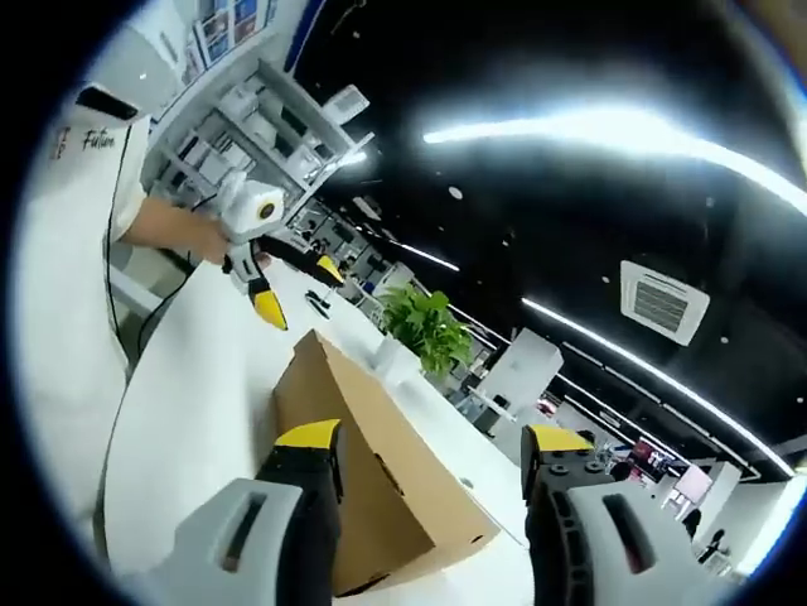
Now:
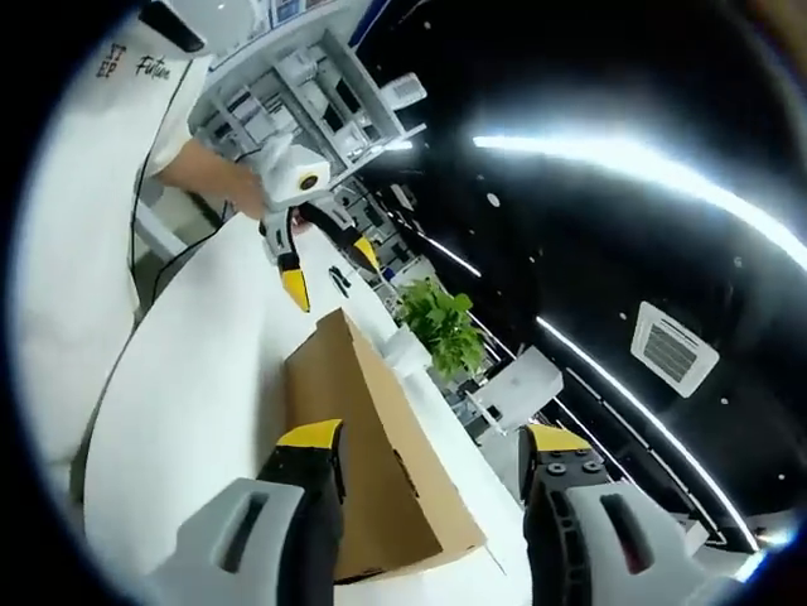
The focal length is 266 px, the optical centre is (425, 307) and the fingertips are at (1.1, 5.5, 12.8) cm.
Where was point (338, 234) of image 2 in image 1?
[301, 259]
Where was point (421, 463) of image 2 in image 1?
[415, 470]
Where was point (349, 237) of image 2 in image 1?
[311, 261]
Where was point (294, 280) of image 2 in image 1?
[267, 302]
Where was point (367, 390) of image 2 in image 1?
[347, 407]
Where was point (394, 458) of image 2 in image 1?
[377, 463]
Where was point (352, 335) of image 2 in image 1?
[327, 354]
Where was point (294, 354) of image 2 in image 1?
[278, 384]
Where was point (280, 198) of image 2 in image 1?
[242, 230]
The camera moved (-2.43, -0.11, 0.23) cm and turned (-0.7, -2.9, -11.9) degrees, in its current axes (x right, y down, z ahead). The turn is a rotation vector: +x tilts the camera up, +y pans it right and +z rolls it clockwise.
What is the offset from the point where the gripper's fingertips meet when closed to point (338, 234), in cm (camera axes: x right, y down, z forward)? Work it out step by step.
Same point in image 1: (301, 259)
Lens distortion: too large to triangulate
Depth ≈ 30.8 cm
Right of the camera ≈ -10.8 cm
Down from the camera ≈ -9.1 cm
From the fingertips = (right, down, depth) − fingertips = (-10.8, -9.1, 30.8) − (1.1, 5.5, 12.8) = (-11.9, -14.6, 18.0) cm
If I closed now, would that point be between the fingertips? no
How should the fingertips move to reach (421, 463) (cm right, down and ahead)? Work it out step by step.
Same point in image 1: (415, 470)
Lens distortion: too large to triangulate
Depth ≈ 21.9 cm
Right of the camera ≈ -0.3 cm
Down from the camera ≈ 14.7 cm
From the fingertips = (right, down, depth) − fingertips = (-0.3, 14.7, 21.9) − (1.1, 5.5, 12.8) = (-1.4, 9.2, 9.1) cm
If I closed now, would that point be between the fingertips? no
